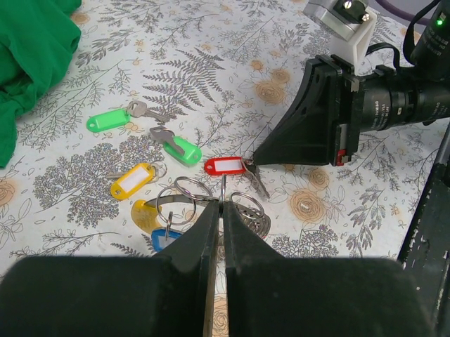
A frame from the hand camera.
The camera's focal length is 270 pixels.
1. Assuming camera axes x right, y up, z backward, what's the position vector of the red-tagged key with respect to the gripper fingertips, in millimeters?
[6, 26, -157]
